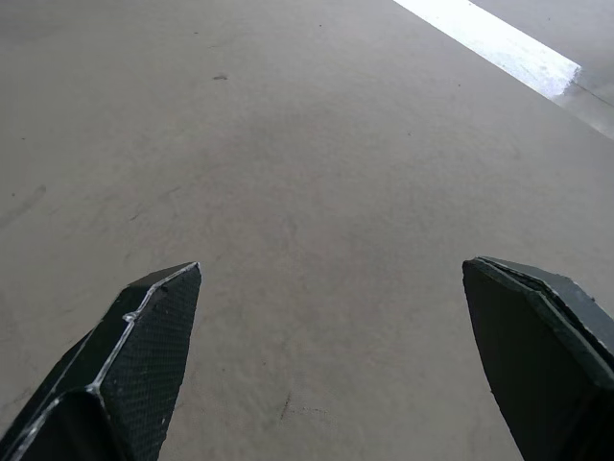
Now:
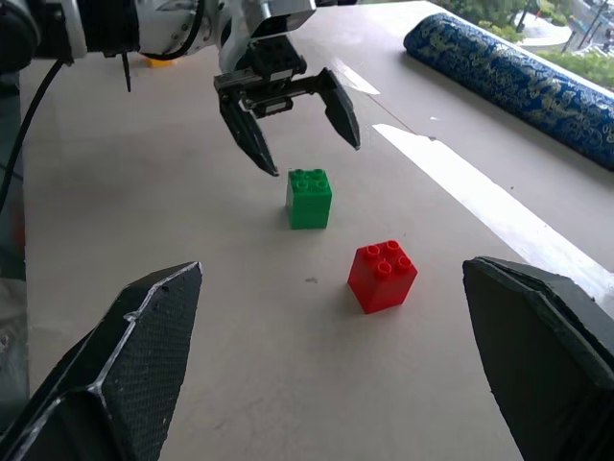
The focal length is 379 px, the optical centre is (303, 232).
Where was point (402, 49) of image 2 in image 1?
out of view
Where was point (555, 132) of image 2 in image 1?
out of view
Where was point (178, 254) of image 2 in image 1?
[42, 72]
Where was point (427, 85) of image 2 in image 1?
out of view
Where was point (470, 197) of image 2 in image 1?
out of view
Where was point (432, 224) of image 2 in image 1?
[336, 13]
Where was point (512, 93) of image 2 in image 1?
out of view
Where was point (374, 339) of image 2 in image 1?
[280, 119]
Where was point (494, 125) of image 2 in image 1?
out of view
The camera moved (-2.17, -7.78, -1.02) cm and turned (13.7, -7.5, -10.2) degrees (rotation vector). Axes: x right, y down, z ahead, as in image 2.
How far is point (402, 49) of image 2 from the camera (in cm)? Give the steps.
Same point in image 1: out of view, so can't triangulate
Depth ~ 58.3 cm
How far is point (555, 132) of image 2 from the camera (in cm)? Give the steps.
Same point in image 1: out of view, so can't triangulate
Depth ~ 41.6 cm
